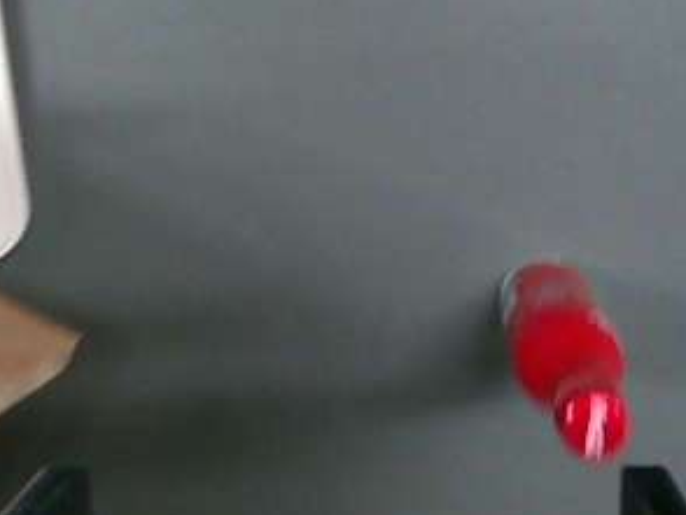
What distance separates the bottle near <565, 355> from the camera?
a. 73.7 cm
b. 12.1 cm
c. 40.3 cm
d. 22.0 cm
c
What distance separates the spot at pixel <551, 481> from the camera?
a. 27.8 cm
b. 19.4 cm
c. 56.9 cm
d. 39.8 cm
c
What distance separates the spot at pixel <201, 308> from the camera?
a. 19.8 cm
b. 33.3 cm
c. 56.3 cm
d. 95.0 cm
c
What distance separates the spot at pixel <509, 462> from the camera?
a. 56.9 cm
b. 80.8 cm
a
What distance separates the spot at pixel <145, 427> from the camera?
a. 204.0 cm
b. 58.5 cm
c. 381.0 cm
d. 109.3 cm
b
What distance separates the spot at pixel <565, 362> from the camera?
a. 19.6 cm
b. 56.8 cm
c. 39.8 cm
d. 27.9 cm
c
